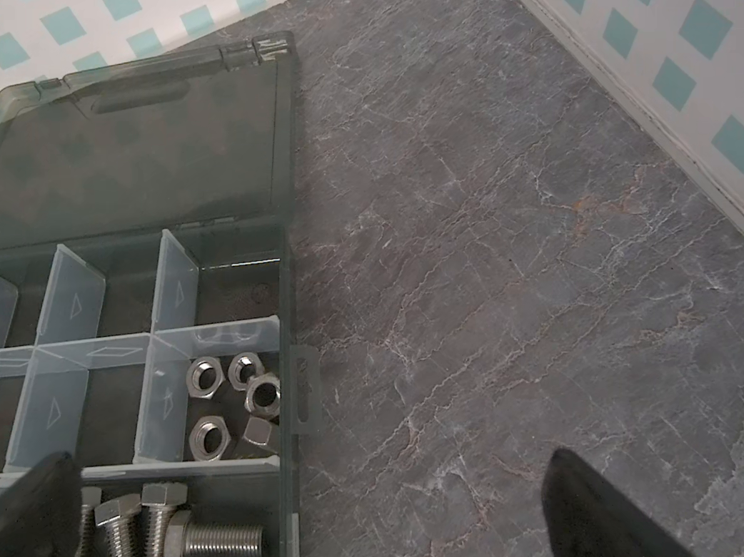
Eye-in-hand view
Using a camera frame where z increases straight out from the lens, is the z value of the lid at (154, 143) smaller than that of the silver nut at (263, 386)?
no
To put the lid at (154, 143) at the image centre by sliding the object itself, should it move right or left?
right
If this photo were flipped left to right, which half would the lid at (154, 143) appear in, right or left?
right
